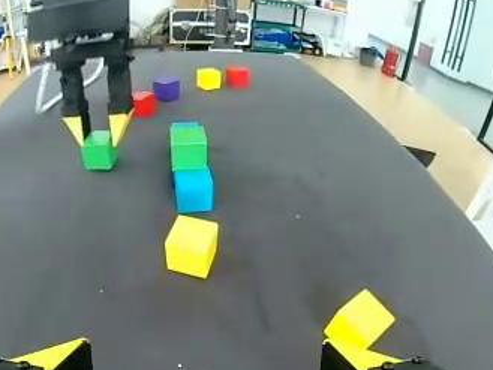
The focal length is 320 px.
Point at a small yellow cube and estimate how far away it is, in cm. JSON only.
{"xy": [210, 78], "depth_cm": 48.8}
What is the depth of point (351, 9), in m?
3.694
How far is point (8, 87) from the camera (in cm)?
273.3
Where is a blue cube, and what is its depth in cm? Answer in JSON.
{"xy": [194, 183], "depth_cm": 26.3}
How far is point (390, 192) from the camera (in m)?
0.323
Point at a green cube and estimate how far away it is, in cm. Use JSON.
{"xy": [99, 155], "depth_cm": 30.0}
